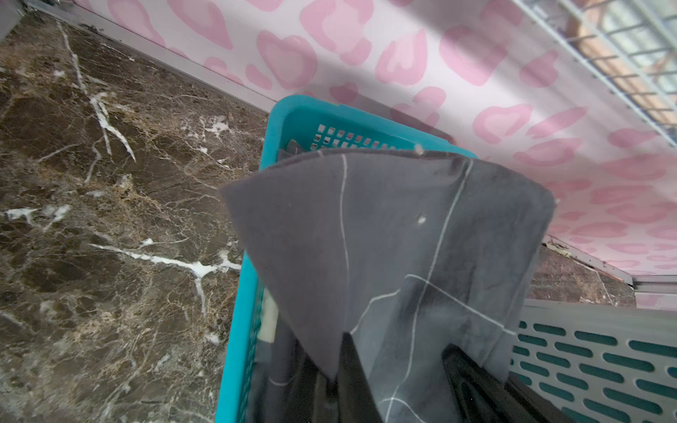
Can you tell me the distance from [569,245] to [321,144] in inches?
21.82

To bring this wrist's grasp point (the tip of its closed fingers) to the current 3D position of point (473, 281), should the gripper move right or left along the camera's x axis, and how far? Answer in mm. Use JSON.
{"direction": "right", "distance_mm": 70}

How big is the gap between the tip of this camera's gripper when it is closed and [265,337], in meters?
0.116

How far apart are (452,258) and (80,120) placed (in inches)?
14.45

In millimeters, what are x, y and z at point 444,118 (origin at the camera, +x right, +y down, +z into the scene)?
(138, -105, 290)

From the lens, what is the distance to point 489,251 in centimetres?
11.4

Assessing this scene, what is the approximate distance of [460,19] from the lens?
0.197 meters

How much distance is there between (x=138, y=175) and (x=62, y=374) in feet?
0.580

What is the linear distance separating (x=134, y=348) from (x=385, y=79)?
1.172 feet

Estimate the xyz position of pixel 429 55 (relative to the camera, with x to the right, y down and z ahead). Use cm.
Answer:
(9.5, -14.1, 22.9)

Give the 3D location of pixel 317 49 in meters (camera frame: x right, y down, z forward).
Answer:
(-0.015, -0.159, 0.250)

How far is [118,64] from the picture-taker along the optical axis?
0.274 meters

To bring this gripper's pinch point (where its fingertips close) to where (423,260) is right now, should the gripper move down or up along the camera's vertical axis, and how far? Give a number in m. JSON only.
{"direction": "up", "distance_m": 0.027}

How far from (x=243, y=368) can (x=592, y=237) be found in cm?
61.1

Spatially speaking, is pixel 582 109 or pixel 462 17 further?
pixel 582 109

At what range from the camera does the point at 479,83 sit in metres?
0.243

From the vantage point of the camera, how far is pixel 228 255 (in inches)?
10.48

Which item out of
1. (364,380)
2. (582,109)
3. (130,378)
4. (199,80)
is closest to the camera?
(364,380)

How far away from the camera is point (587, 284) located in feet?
1.531

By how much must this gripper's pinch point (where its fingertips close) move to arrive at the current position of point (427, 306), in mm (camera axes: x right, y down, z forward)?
(50, -4, 28)

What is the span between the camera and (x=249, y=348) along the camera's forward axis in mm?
169

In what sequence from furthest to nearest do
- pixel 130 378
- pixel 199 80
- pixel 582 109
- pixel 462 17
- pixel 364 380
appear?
1. pixel 199 80
2. pixel 582 109
3. pixel 130 378
4. pixel 462 17
5. pixel 364 380

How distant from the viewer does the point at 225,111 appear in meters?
0.303

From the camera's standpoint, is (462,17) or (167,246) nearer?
(462,17)

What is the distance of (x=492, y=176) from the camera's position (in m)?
0.107

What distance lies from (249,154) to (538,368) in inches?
14.73

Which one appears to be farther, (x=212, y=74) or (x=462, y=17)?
(x=212, y=74)
